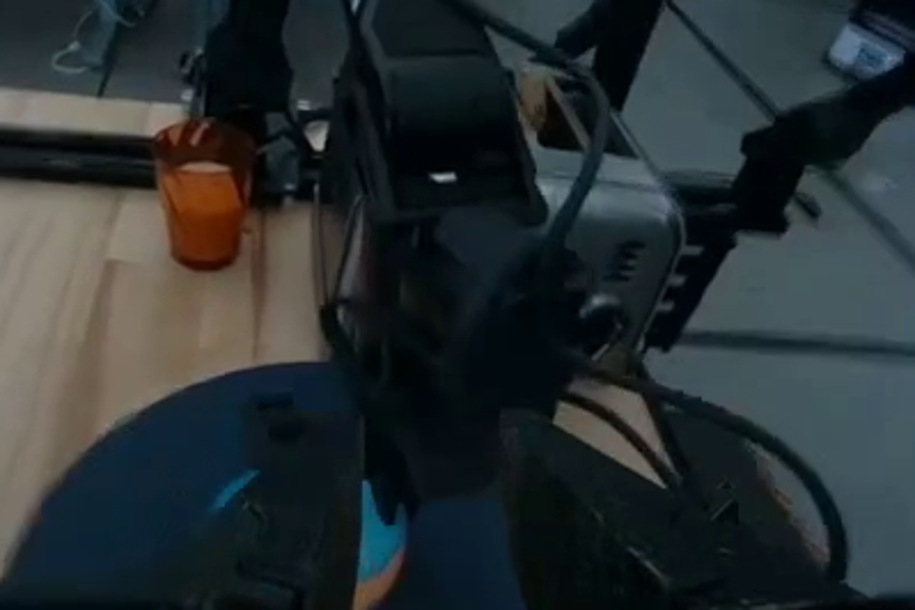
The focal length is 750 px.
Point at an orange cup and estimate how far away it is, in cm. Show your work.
Pixel: (200, 145)
Opposite edges: (204, 120), (204, 269)
Span in pixels = 269 − 120 = 149 px
True span ≈ 13.5 cm
Depth = focal length × true span / span in pixels = 750 × 13.5 / 149 = 68.0 cm
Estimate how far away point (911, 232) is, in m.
2.692
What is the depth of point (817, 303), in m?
2.294
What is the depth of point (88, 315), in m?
0.633
